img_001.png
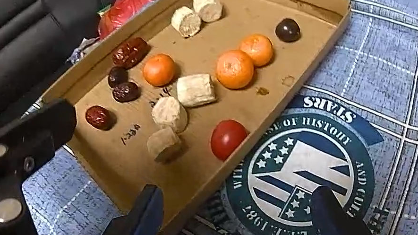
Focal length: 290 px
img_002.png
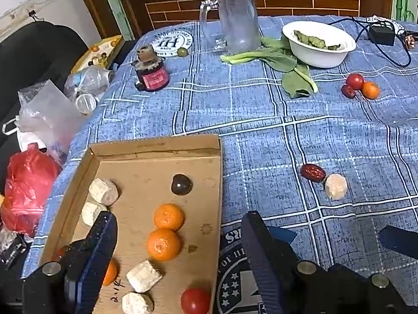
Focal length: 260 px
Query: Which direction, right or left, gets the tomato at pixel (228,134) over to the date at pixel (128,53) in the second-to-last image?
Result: left
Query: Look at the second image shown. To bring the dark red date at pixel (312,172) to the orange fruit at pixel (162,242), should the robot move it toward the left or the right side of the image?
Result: left
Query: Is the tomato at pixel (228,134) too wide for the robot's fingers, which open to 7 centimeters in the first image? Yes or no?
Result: no
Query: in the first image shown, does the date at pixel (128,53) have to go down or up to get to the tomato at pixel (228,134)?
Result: down
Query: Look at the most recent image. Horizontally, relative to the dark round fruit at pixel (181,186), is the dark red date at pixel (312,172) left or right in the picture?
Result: right
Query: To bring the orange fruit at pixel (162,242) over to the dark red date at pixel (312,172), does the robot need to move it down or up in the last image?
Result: up
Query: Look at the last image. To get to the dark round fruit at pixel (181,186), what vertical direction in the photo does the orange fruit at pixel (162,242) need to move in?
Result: up
